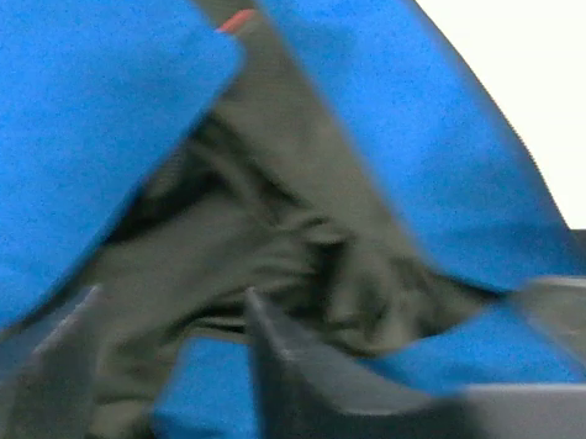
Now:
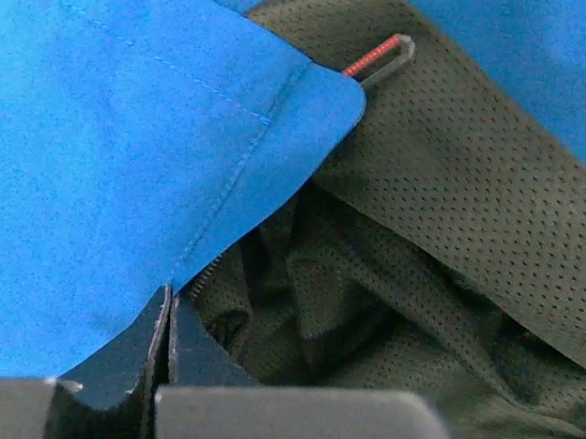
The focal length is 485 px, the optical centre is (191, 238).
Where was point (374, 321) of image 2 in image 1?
[200, 185]
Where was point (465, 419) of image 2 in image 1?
[250, 264]
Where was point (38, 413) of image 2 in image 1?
on the gripper
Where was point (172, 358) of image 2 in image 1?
on the gripper
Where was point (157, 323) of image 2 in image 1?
on the gripper
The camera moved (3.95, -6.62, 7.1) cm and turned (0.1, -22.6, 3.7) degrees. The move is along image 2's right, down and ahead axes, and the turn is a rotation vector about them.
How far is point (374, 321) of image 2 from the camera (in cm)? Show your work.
In image 1: (200, 185)
Lens distortion: small
Corrected for the turn = (200, 185) rotated by (-0.1, 22.6, -3.7) degrees = (399, 174)
Parallax in y = 174 - 321 = -147 px
Pixels from centre = 174 - 238 = -64 px
Depth = (focal length * move down - pixels from centre * move ahead) / parallax = (485 * (-6.62) - (-64) * 7.1) / (-147) = (-3210.7 - (-454.4)) / (-147) = -2756.3 / (-147) = 18.8 cm
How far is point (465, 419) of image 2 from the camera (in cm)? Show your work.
In image 1: (250, 264)
Lens distortion: small
Corrected for the turn = (250, 264) rotated by (-0.1, 22.6, -3.7) degrees = (468, 257)
Parallax in y = 257 - 419 = -162 px
Pixels from centre = 257 - 238 = 19 px
Depth = (focal length * move down - pixels from centre * move ahead) / parallax = (485 * (-6.62) - 19 * 7.1) / (-162) = (-3210.7 - 134.9) / (-162) = -3345.6 / (-162) = 20.7 cm
